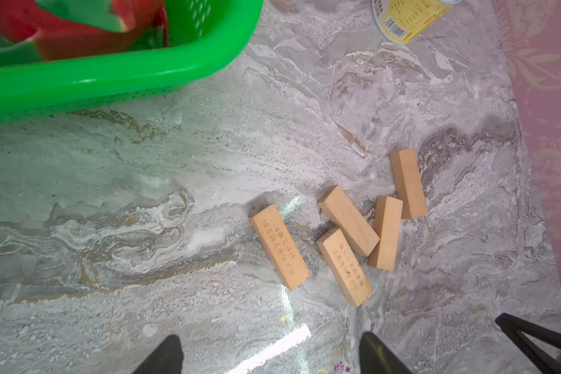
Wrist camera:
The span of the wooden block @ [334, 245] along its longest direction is 7.9 cm.
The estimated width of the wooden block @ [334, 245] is 2.8 cm.
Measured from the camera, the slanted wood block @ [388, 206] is 26.4 cm away.
